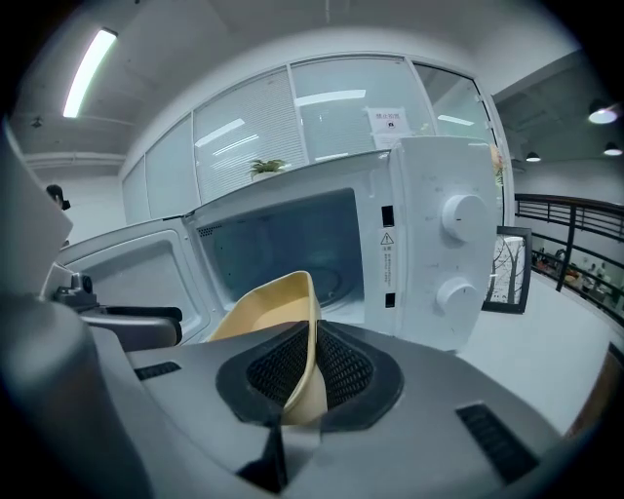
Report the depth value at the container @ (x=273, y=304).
197 mm
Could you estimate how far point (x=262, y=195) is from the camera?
176 mm
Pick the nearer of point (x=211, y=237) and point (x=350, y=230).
point (x=211, y=237)
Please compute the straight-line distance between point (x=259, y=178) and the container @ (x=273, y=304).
237 mm
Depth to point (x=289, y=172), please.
157 mm
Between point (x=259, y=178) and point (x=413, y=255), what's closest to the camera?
point (x=413, y=255)
